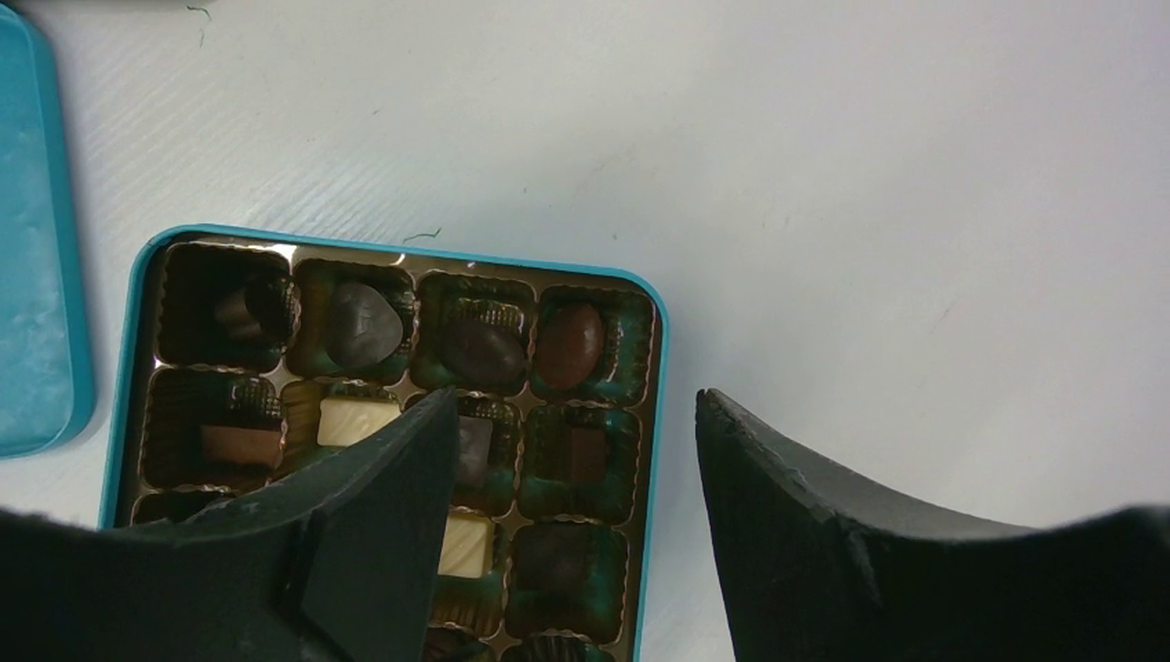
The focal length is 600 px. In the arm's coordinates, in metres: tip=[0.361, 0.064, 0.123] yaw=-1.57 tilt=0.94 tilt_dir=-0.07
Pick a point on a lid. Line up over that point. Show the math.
Lid: pixel (46, 385)
Where the gripper would land: (558, 388)
Offset right in the picture ≈ -0.208 m
Offset up in the picture ≈ -0.001 m
Picture right, in the arm's axes = (cos(yaw), sin(yaw)) = (cos(-1.57), sin(-1.57)) = (0.001, -1.000)
Picture up, in the arm's axes = (-sin(yaw), cos(yaw)) = (1.000, 0.001)
Move = offset right × picture right + offset up × picture up = -0.208 × (0.001, -1.000) + (-0.001) × (1.000, 0.001) = (-0.001, 0.208) m
New position = tip + move = (0.361, 0.064) + (-0.001, 0.208) = (0.360, 0.272) m
Distance to move = √((-0.001)² + 0.208²) = 0.208 m
Lined up before the move (within 0.02 m)? 0.208 ≥ 0.02, so no
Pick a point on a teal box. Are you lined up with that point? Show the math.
Teal box: pixel (229, 366)
Where the gripper would land: (558, 388)
Offset right in the picture ≈ -0.115 m
Offset up in the picture ≈ 0.008 m
Picture right, in the arm's axes = (cos(yaw), sin(yaw)) = (cos(-1.57), sin(-1.57)) = (0.001, -1.000)
Picture up, in the arm's axes = (-sin(yaw), cos(yaw)) = (1.000, 0.001)
Move = offset right × picture right + offset up × picture up = -0.115 × (0.001, -1.000) + 0.008 × (1.000, 0.001) = (0.008, 0.115) m
New position = tip + move = (0.361, 0.064) + (0.008, 0.115) = (0.369, 0.179) m
Distance to move = √(0.008² + 0.115²) = 0.115 m
Lined up (within 0.02 m)? 0.115 ≥ 0.02, so no
